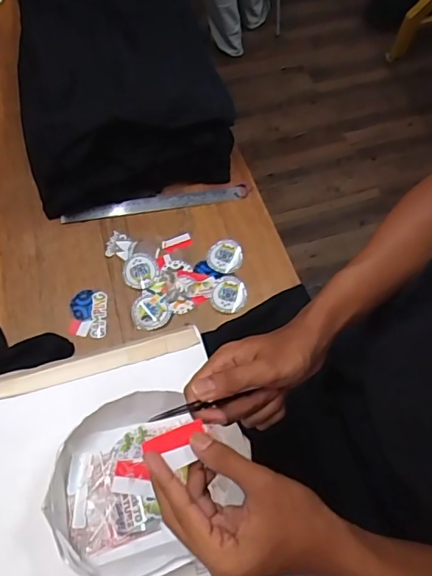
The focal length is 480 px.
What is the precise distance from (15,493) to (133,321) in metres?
0.314

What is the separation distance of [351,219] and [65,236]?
1.267 meters

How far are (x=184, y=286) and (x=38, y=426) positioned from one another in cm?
33.1

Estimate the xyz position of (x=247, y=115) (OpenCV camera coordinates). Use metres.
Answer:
(0.138, -0.752, 2.015)

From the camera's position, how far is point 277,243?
84.1cm

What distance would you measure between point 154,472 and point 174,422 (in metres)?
0.180

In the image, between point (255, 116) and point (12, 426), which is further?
point (255, 116)

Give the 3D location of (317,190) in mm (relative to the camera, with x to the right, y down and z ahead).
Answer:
(401, -384, 1845)

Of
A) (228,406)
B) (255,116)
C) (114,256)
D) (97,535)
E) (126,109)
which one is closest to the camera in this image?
(228,406)

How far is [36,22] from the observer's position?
1.064m

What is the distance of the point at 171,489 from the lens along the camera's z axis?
0.357m

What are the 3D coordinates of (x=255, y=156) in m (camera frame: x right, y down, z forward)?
(0.163, -0.538, 1.902)

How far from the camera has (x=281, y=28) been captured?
7.556 feet

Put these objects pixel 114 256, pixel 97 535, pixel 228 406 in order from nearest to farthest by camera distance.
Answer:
pixel 228 406
pixel 97 535
pixel 114 256

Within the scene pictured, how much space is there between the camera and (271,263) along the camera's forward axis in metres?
0.821

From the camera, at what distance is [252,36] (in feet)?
7.348

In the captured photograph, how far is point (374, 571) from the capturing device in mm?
340

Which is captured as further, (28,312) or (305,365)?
(28,312)

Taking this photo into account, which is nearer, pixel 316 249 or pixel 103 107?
pixel 103 107

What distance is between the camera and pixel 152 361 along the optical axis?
57.5 centimetres

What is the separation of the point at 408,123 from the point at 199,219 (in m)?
1.616

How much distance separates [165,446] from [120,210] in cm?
56.0

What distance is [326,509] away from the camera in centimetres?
35.4
